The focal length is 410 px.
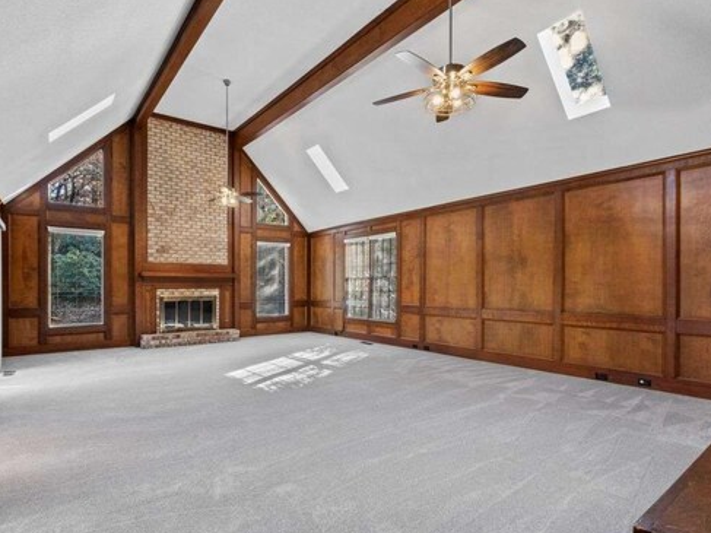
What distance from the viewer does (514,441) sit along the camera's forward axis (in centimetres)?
326

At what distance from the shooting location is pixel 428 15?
14.7ft

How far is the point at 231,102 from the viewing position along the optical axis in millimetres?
7427

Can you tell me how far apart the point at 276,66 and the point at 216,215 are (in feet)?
12.1

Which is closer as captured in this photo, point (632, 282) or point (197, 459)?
point (197, 459)

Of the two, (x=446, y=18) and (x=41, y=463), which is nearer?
(x=41, y=463)

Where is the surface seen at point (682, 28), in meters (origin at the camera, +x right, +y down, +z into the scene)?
(2.79, -2.04, 3.84)

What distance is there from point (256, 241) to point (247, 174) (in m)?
1.54

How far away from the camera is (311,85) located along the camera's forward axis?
20.6 feet

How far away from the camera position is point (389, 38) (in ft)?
16.0

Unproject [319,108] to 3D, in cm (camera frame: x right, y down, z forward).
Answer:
(-63, -261, 687)

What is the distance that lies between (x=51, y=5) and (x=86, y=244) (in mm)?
5559

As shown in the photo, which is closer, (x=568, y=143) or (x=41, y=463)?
(x=41, y=463)

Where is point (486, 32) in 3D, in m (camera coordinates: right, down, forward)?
(1.37, -2.47, 4.58)

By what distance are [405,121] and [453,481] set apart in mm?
5057

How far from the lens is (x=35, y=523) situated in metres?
1.94

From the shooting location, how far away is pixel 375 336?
8.71 meters

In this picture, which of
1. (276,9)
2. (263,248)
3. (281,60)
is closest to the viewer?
(276,9)

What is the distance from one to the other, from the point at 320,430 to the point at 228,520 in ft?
4.55

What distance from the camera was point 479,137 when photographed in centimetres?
588

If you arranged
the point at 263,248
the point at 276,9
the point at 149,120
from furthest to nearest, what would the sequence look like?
the point at 263,248
the point at 149,120
the point at 276,9

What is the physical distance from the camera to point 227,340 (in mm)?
8390

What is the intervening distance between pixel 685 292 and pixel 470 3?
392 centimetres
